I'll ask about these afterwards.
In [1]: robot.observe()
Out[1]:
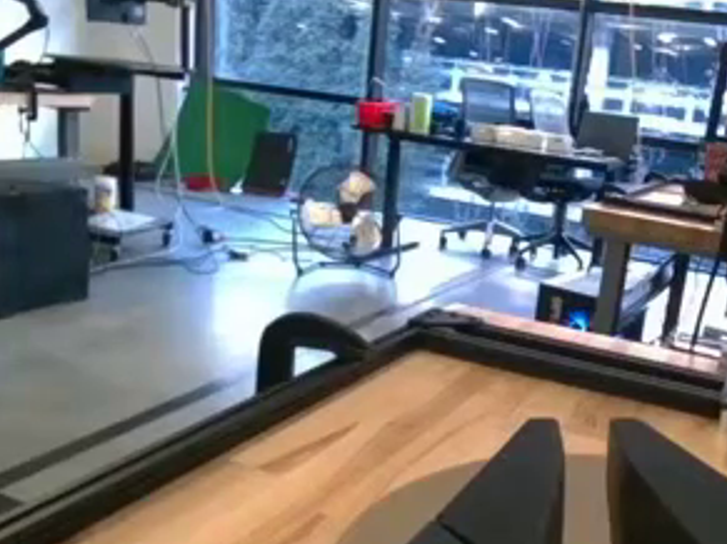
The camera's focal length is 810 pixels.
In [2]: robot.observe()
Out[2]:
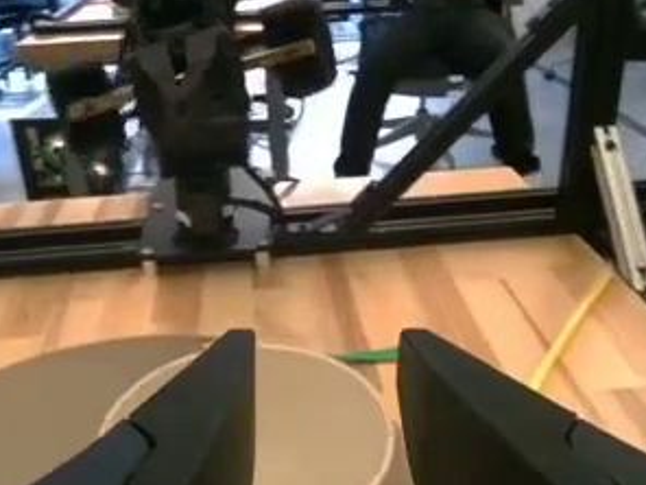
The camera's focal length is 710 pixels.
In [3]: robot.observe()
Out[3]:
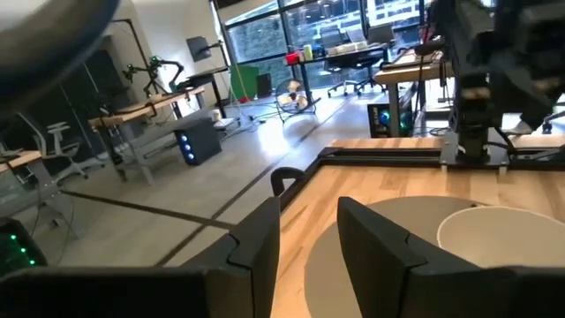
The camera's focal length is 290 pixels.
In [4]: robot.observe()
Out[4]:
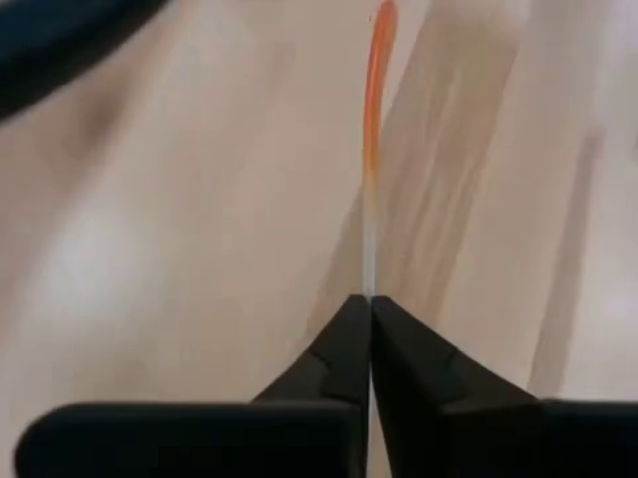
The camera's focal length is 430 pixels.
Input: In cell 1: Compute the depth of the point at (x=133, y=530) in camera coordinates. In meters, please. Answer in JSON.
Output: {"estimate_m": 0.48}
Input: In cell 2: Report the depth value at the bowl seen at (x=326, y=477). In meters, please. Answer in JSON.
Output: {"estimate_m": 0.38}
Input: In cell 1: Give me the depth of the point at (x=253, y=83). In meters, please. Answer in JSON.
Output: {"estimate_m": 5.47}
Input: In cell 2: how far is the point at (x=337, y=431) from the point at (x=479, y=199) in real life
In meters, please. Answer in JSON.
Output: {"estimate_m": 0.42}
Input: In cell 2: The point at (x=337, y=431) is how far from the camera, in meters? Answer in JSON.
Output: {"estimate_m": 0.39}
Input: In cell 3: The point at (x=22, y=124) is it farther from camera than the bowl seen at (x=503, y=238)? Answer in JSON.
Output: {"estimate": true}
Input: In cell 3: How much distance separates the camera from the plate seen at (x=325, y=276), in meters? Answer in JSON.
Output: {"estimate_m": 0.46}
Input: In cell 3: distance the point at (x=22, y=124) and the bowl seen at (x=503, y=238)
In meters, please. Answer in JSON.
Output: {"estimate_m": 4.55}
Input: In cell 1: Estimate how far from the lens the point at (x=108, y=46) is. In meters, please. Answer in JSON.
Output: {"estimate_m": 4.71}
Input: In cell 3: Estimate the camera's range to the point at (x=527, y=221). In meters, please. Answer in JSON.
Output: {"estimate_m": 0.35}
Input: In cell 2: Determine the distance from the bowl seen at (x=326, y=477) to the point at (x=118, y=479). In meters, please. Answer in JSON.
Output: {"estimate_m": 0.34}
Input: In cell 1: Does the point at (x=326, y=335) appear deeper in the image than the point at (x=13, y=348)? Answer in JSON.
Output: {"estimate": false}
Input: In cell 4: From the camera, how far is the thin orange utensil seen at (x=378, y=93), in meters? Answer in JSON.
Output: {"estimate_m": 0.19}
